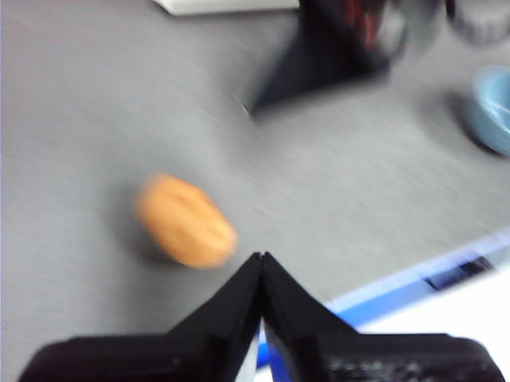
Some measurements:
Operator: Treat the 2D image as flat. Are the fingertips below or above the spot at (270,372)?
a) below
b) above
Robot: b
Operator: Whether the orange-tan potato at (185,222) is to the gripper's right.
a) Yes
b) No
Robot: b
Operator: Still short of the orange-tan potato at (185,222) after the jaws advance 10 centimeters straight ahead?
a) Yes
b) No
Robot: a
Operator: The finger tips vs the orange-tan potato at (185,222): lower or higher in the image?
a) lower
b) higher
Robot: a
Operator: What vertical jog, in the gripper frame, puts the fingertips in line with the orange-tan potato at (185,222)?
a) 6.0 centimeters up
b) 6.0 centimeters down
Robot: b
